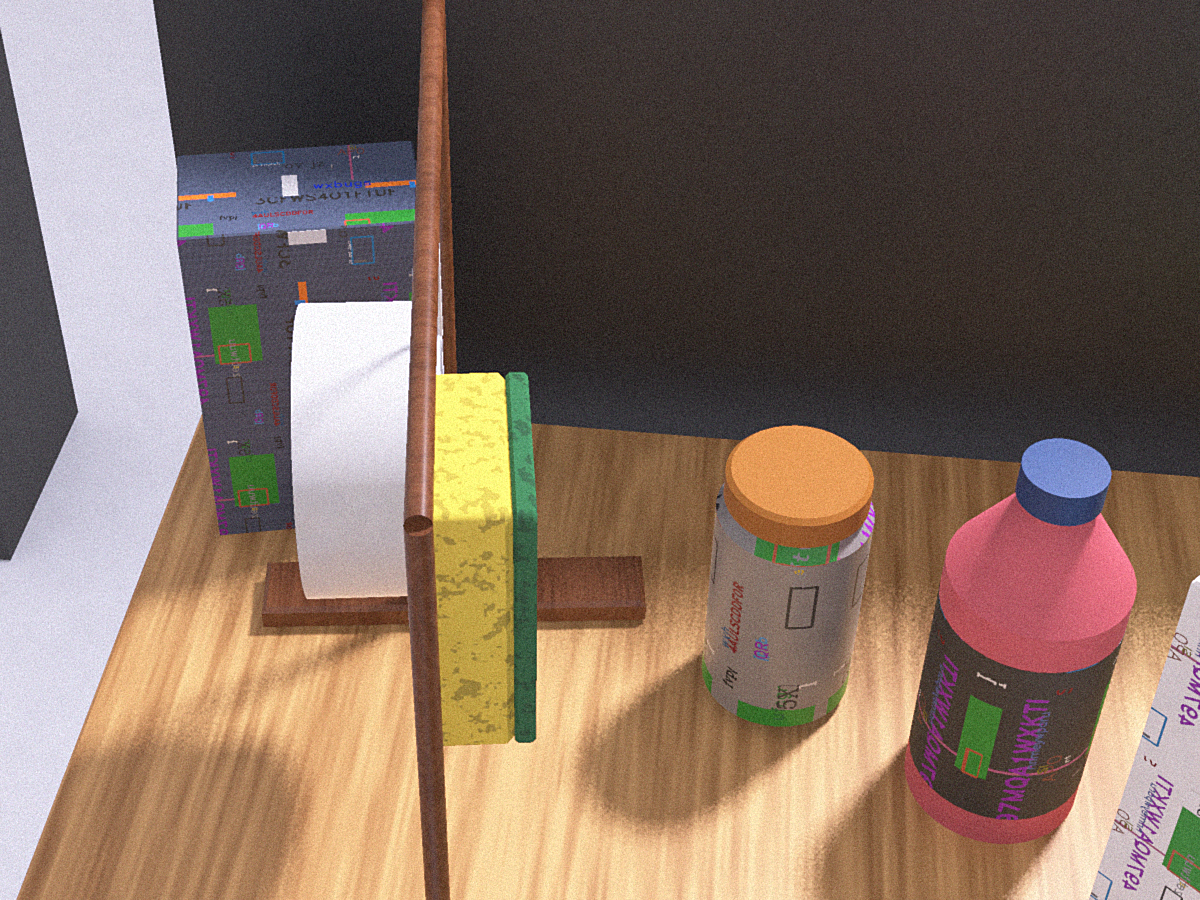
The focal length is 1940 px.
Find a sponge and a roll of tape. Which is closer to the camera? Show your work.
Sponge: pixel (486, 558), depth ≈ 48.2 cm
Roll of tape: pixel (351, 446), depth ≈ 62.3 cm
Compare the depths: 48.2 < 62.3
Closer: sponge
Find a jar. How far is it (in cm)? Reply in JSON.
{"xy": [787, 575], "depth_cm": 71.5}
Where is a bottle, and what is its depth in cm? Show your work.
Location: (1021, 652)
Edge pixels: (934, 614), (1114, 666)
Size in pixels = √((1114 - 934)² + (666 - 614)²) = 187 px
Actual size ≈ 6.5 cm
Depth = focal length × actual size / size in pixels = 1940 × 6.5 / 187 = 67.4 cm
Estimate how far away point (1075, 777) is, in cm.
72.8
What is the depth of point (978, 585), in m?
0.672
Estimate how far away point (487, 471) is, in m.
0.486
